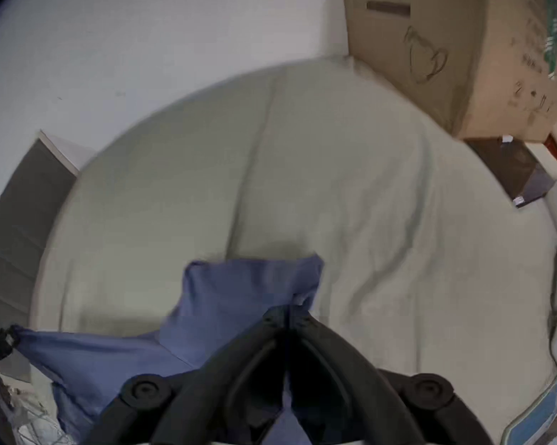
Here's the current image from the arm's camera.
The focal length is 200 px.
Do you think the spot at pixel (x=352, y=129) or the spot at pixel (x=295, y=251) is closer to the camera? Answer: The spot at pixel (x=295, y=251)
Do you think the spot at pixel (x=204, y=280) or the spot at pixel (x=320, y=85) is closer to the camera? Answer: The spot at pixel (x=204, y=280)
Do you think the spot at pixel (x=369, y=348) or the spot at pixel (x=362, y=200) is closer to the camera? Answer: The spot at pixel (x=369, y=348)
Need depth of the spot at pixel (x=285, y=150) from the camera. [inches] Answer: 12.3 inches
